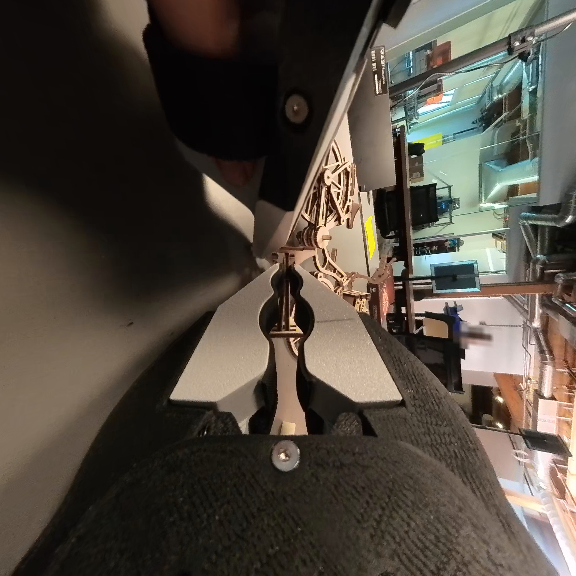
Input: i need the depth for point (276, 157)
A: 74 mm B: 47 mm
Output: A
Input: Give an estimate of the distance between point (83, 319) and point (524, 208).
A: 3544 mm B: 11696 mm C: 6438 mm
Output: C
Input: Need depth of point (540, 158) from the camera.
A: 2491 mm B: 3583 mm
Output: B
Input: Depth to point (75, 386), please.
A: 23 mm B: 41 mm C: 72 mm
Output: C
Input: What's the additional depth of point (517, 65) compared with point (254, 314)?
A: 2137 mm B: 3023 mm C: 6051 mm D: 4277 mm
Output: D
